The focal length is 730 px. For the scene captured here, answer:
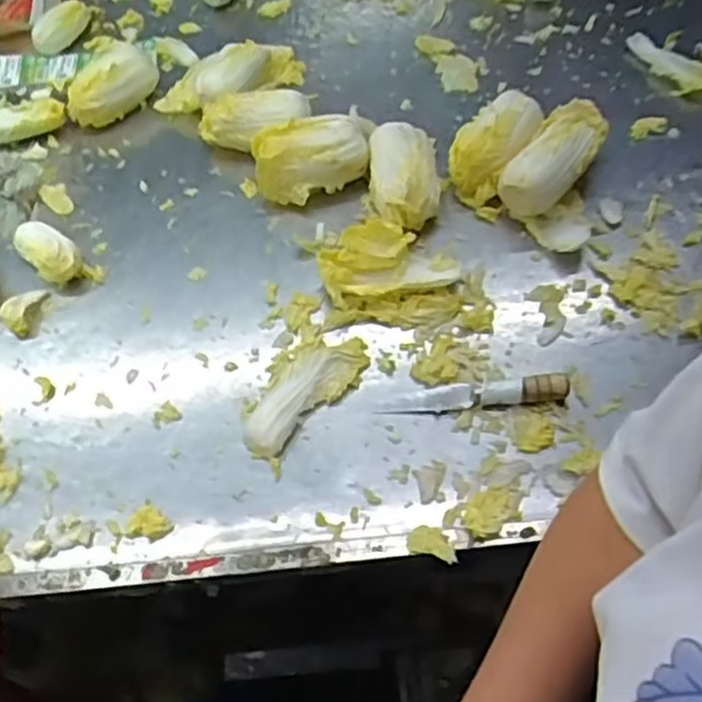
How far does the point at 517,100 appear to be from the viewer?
898mm

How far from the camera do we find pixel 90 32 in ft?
3.72

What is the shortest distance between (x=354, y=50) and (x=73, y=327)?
22.42 inches

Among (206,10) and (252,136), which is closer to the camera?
(252,136)

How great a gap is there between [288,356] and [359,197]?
0.800 ft

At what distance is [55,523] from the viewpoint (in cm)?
72.4

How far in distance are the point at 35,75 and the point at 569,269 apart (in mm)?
822

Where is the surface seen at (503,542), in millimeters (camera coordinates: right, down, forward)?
(136, 170, 652)

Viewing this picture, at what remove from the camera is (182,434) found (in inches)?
30.11

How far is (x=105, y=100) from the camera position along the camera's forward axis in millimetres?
1002

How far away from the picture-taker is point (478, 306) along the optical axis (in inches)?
32.22

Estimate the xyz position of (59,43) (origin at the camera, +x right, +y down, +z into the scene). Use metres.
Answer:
(-0.436, -0.461, 1.096)

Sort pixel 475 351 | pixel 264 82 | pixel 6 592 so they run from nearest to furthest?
1. pixel 6 592
2. pixel 475 351
3. pixel 264 82

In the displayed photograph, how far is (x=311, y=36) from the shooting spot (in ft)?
3.65

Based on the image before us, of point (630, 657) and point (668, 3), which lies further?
point (668, 3)

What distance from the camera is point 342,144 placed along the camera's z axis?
891 millimetres

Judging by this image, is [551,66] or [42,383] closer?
[42,383]

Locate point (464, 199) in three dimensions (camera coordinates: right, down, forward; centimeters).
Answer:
(14.0, -18.7, 90.3)

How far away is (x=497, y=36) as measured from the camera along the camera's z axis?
1078 mm

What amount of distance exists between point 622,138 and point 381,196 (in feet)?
1.09

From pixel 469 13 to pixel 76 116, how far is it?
59.4 cm

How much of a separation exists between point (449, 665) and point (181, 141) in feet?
3.55

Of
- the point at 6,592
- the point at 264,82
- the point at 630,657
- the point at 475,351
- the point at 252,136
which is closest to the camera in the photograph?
the point at 630,657
